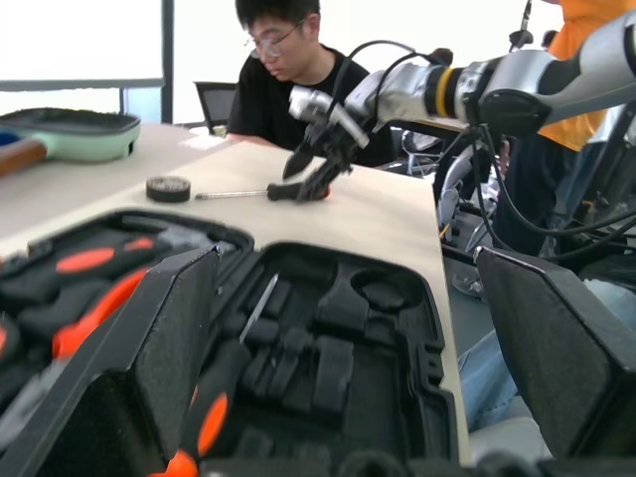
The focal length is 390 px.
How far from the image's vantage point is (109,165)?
0.552 meters

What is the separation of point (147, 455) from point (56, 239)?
28.0 centimetres

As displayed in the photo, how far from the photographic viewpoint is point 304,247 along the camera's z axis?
0.347 meters

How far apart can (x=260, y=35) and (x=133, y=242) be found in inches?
27.12

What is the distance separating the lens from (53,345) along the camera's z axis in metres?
0.204

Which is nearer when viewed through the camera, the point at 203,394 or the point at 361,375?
the point at 203,394

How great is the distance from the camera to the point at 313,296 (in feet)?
0.988

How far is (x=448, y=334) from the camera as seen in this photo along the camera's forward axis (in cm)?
29.9

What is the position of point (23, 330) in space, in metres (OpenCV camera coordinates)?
(-0.159, 0.049, 0.210)

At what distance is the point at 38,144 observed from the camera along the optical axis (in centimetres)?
48.7

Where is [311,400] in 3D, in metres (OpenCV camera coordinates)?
(-0.003, 0.083, 0.202)

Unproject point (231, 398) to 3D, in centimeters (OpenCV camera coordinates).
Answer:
(-4.3, 7.8, 19.2)

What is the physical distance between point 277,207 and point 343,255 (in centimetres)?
17.3

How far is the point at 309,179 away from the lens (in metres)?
0.521

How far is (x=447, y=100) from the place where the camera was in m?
0.444

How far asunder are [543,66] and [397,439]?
36.5 cm

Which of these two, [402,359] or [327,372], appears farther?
[402,359]

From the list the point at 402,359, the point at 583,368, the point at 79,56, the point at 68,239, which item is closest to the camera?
the point at 583,368

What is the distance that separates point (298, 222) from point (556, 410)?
39.6cm

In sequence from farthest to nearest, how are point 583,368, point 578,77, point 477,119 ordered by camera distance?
1. point 477,119
2. point 578,77
3. point 583,368

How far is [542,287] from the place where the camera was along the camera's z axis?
7.5 cm

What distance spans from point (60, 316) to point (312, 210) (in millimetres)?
320

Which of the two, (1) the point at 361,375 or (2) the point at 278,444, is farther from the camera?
(1) the point at 361,375
